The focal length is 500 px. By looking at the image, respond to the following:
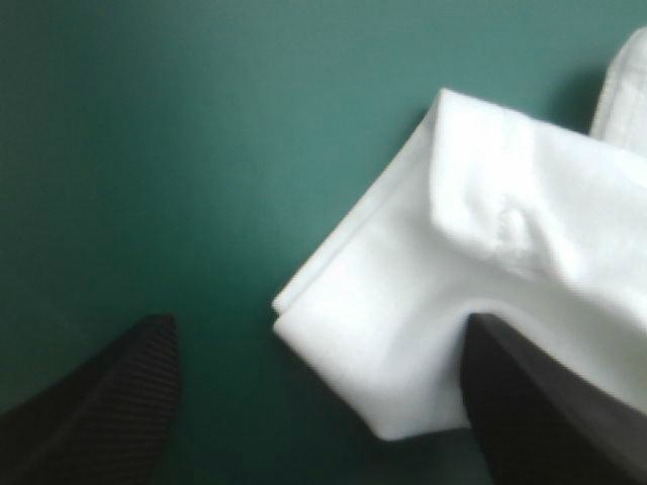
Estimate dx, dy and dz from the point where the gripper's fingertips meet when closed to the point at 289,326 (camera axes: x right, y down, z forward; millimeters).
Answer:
(-9, -5, 1)

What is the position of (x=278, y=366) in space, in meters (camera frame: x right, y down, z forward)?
(-0.011, 0.038, 0.129)

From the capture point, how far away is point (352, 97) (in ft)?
0.47

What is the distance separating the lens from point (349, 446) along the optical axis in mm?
129

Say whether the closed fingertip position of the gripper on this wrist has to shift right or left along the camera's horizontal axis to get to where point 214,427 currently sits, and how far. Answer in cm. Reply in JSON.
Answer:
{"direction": "left", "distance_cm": 2.8}

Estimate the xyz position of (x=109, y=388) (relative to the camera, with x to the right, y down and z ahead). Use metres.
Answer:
(-0.035, 0.029, 0.085)

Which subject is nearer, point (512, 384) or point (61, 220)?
point (512, 384)

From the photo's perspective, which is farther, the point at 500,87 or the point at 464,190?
the point at 500,87

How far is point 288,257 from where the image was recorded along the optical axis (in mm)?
134

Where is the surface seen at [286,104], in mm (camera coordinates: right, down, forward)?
(-9, -32, 140)

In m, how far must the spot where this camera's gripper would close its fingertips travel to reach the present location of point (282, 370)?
0.02

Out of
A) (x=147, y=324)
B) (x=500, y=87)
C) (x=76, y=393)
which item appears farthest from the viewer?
(x=500, y=87)

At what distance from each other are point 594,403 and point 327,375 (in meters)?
0.06

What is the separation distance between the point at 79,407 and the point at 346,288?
6.4cm

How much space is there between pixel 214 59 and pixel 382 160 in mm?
55

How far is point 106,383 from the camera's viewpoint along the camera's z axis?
8.5cm

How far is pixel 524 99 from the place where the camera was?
0.15 m

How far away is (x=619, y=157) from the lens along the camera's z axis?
10.2 centimetres

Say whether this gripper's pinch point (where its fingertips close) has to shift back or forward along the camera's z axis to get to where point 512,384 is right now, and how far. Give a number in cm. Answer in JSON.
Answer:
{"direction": "back", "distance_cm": 2.6}

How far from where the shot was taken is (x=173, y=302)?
0.13 metres

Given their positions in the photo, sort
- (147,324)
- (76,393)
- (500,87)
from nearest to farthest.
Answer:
1. (76,393)
2. (147,324)
3. (500,87)

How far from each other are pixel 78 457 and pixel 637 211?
0.351ft

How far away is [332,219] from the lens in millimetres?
137

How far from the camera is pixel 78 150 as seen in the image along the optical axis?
13.3 cm

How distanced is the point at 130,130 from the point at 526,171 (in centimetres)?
9.9

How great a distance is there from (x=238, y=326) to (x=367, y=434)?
43 mm
